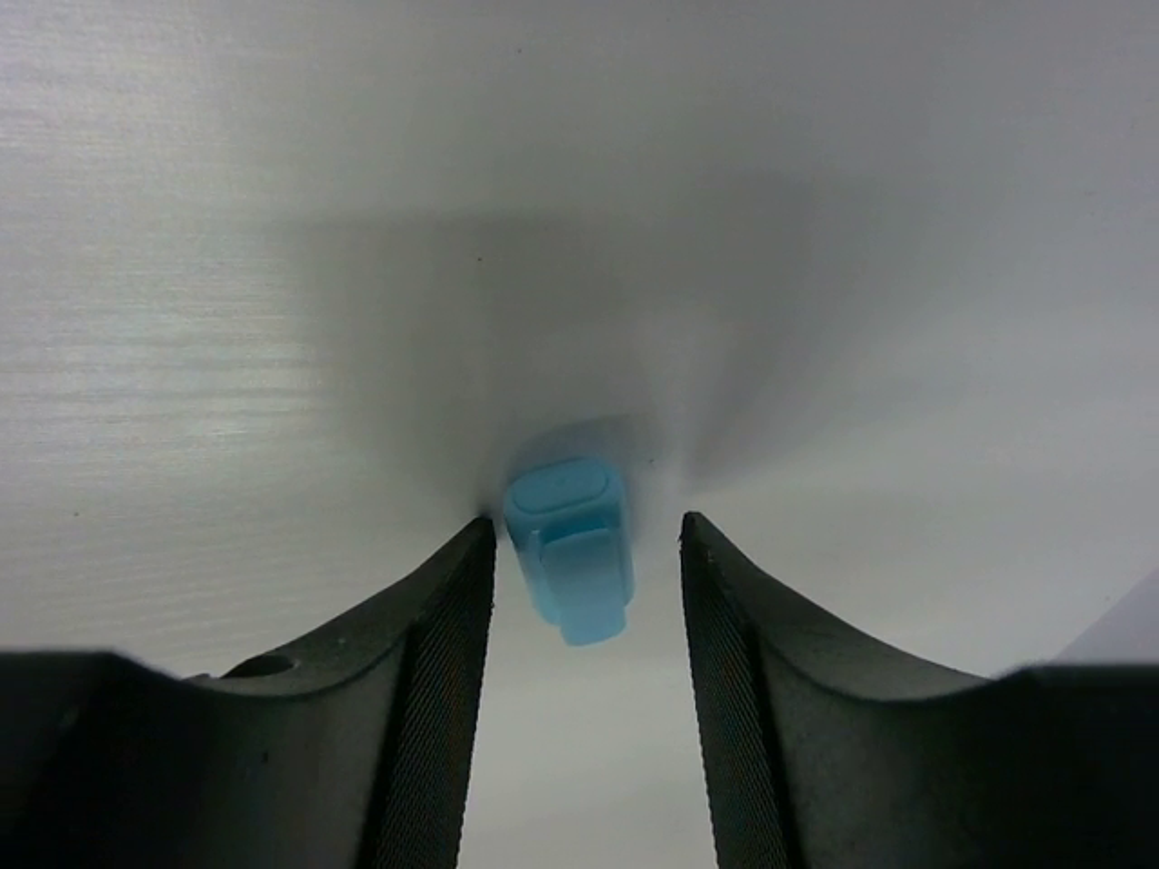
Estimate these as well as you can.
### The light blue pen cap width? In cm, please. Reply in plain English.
Maybe 2.1 centimeters.

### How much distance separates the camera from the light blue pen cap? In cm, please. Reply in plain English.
Roughly 13.3 centimeters.

